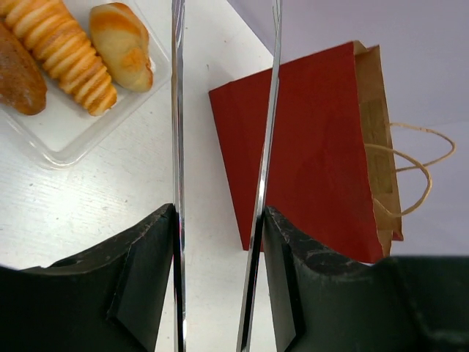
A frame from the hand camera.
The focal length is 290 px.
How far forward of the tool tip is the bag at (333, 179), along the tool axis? 170 mm
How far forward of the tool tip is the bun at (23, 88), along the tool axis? 175 mm
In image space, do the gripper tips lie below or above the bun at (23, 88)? below
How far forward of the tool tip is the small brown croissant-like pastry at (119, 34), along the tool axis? 257 mm
